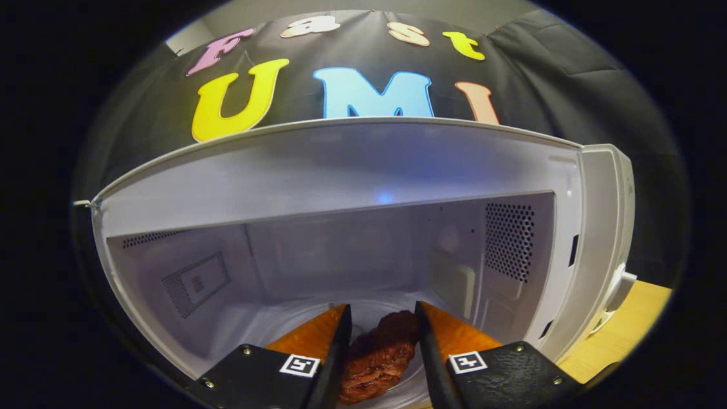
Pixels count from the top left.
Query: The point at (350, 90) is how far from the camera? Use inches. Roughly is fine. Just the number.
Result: 19
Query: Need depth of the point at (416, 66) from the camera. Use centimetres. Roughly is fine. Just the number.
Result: 53
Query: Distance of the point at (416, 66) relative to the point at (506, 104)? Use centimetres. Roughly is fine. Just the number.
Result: 37
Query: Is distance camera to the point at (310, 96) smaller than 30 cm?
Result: no
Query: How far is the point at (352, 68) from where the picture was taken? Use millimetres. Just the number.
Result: 492
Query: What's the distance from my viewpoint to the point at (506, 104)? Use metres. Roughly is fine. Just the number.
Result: 0.57
